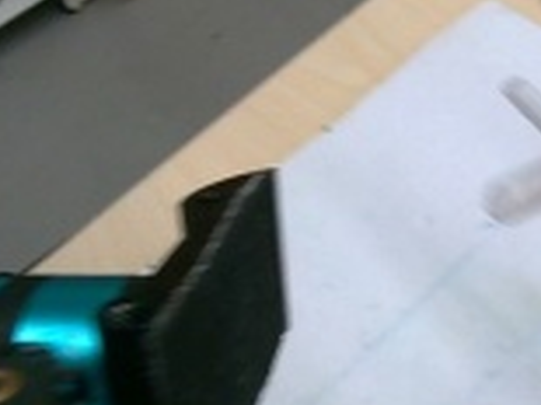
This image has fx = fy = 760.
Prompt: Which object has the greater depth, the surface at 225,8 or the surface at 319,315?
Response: the surface at 225,8

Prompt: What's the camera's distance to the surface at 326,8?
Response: 1.62 m

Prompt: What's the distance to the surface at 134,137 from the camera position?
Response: 1.64 m

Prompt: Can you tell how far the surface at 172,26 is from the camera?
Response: 1.81 m

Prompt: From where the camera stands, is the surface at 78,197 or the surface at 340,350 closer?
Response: the surface at 340,350

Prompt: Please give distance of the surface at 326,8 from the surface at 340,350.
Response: 1.34 m

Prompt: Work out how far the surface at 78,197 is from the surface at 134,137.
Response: 0.16 m

